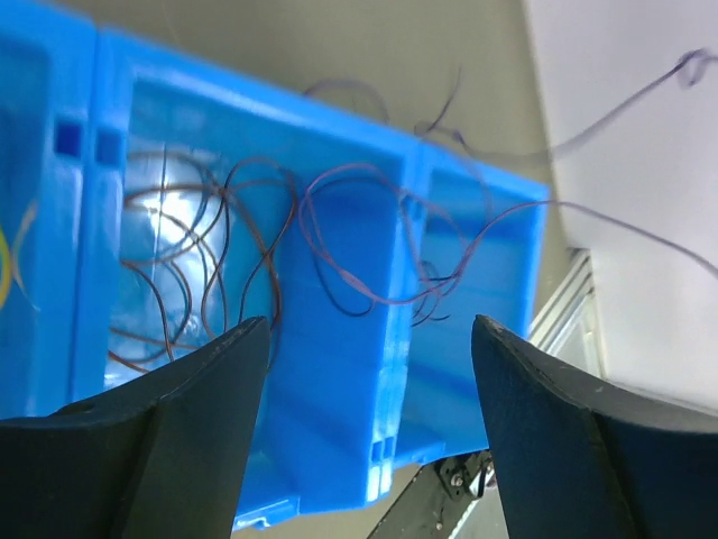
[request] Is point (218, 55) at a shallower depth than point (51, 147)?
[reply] no
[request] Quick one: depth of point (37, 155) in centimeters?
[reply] It's roughly 12.9 centimeters from the lens.
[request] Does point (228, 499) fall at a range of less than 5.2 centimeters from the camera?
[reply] no
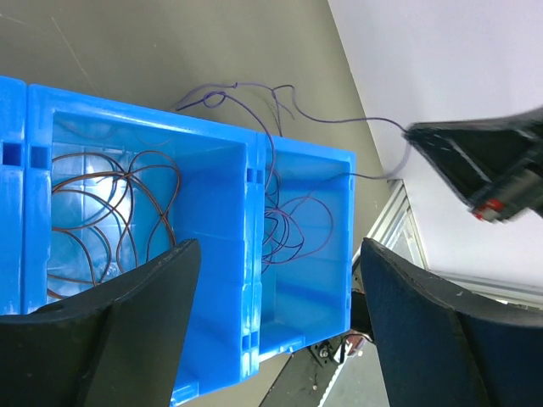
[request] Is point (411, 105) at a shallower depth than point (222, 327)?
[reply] no
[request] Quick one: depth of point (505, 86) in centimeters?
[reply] It's roughly 48.3 centimeters from the lens.
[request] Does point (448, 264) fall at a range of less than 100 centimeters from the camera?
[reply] yes
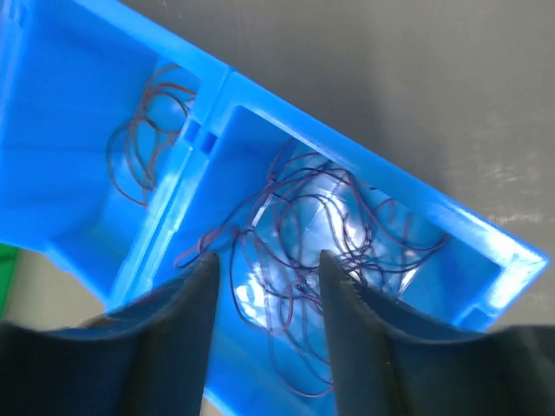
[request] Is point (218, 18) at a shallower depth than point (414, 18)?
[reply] no
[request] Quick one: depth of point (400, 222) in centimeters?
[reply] It's roughly 24.3 centimeters from the lens.
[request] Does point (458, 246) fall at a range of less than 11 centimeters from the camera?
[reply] no
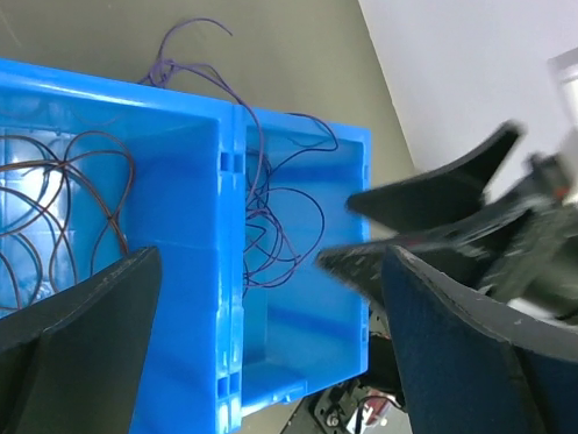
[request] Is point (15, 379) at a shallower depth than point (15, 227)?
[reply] yes
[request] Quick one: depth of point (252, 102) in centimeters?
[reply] It's roughly 43.5 centimeters from the lens.
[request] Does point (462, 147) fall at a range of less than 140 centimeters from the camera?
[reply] yes
